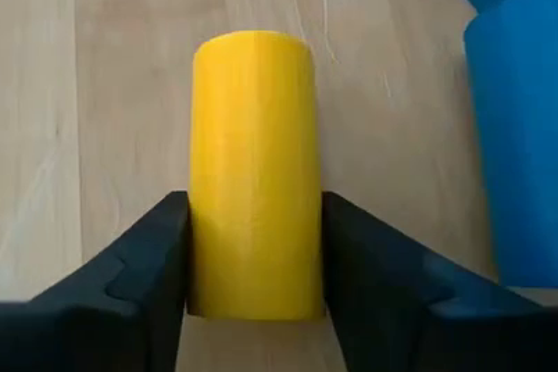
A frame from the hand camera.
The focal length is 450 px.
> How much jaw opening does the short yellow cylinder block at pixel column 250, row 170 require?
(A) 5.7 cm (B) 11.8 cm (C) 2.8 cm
(C) 2.8 cm
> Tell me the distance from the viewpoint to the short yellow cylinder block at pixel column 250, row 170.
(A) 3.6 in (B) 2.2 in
(A) 3.6 in
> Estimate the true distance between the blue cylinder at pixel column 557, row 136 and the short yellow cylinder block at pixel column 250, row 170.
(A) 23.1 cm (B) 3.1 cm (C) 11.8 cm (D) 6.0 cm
(D) 6.0 cm
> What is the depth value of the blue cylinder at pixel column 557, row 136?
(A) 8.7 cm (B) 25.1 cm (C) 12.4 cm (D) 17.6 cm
(A) 8.7 cm
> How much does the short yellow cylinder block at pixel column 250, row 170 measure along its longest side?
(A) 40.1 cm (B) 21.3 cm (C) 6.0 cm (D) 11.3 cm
(C) 6.0 cm
